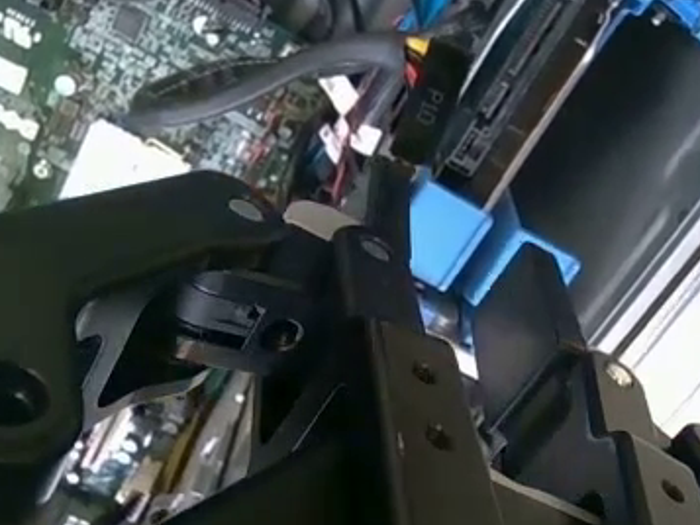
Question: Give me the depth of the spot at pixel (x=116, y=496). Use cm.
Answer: Maybe 41.9 centimeters.

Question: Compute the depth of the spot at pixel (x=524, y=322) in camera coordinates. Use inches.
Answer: That's 5.5 inches.

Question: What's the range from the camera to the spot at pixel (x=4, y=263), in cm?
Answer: I'd say 8.4 centimeters.

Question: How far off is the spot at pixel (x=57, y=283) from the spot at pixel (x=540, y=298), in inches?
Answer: About 3.3 inches.

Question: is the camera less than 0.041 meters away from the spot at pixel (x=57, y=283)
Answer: nope

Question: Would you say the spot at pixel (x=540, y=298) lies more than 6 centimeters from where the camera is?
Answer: yep

